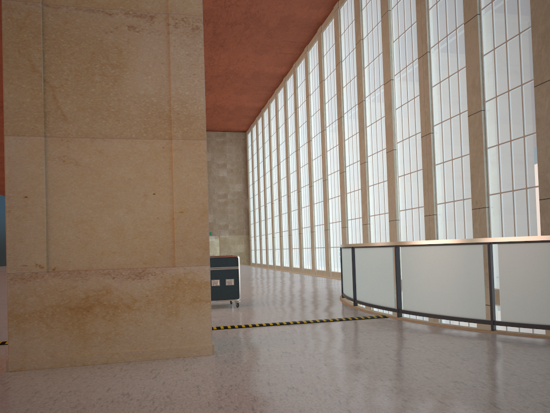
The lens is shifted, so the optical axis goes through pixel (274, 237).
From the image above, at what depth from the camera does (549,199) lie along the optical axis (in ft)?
46.7

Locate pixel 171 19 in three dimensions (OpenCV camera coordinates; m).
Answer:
(-1.69, -3.57, 7.78)

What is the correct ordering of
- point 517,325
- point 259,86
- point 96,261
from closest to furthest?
point 96,261
point 517,325
point 259,86

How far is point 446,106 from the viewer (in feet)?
63.8

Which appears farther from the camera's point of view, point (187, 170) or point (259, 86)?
point (259, 86)

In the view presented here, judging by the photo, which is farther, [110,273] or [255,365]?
[110,273]

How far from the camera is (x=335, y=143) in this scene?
1246 inches

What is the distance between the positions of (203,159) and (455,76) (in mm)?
14703

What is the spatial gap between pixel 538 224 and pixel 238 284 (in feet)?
31.3

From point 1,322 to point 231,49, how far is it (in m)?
29.9

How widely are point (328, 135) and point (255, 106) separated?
21.2 m

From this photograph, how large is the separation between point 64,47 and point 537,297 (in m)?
8.94

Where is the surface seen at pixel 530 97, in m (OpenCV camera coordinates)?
(8.10, -4.44, 15.07)

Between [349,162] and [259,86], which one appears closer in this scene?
[349,162]

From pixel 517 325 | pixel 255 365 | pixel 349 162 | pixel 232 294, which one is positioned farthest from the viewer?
pixel 349 162

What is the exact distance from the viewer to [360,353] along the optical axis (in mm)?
7492

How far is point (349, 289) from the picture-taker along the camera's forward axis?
13919mm

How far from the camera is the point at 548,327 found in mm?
8265

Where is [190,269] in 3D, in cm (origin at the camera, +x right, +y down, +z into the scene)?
(-137, 51, 772)

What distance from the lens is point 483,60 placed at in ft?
56.2

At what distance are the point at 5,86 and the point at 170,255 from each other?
3.54 meters

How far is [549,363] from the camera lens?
6.50 metres

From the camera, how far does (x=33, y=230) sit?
23.6 feet
